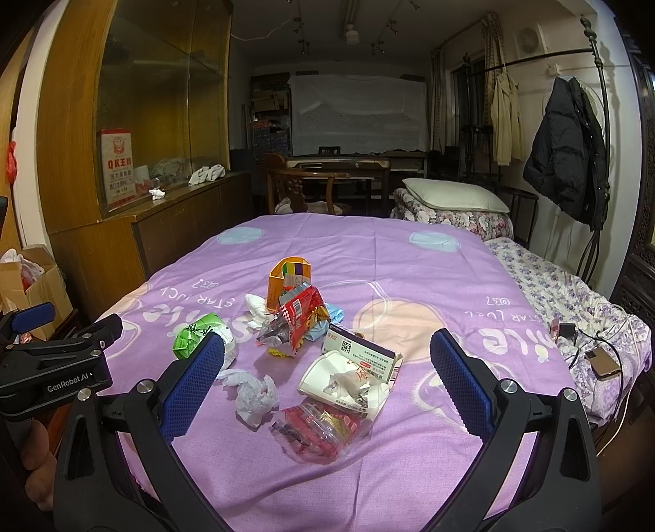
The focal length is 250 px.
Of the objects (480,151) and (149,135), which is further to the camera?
(480,151)

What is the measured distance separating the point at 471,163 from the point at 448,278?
6.491ft

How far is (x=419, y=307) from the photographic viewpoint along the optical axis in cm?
41.5

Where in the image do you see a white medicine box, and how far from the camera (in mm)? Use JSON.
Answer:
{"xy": [359, 351], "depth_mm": 293}

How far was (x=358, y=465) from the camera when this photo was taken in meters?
0.18

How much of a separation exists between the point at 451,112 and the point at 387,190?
5.620 feet

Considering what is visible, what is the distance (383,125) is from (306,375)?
3522 mm

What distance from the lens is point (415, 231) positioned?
78.0cm

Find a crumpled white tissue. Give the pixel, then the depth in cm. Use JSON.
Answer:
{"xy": [254, 393], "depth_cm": 24.0}

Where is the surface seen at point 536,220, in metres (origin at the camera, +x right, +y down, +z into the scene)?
(1.538, -0.302, 1.376)

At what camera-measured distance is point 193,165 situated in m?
1.05

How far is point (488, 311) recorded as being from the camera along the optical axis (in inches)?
15.38

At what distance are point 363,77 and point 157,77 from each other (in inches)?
120.78

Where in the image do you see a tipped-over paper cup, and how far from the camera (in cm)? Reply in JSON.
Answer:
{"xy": [339, 379], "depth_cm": 23.8}

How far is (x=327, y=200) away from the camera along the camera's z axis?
134.6cm

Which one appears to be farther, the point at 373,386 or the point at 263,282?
the point at 263,282

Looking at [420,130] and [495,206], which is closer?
[495,206]

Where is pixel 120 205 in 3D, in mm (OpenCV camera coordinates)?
(-651, -175, 573)

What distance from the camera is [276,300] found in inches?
15.55

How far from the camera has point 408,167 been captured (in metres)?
3.30
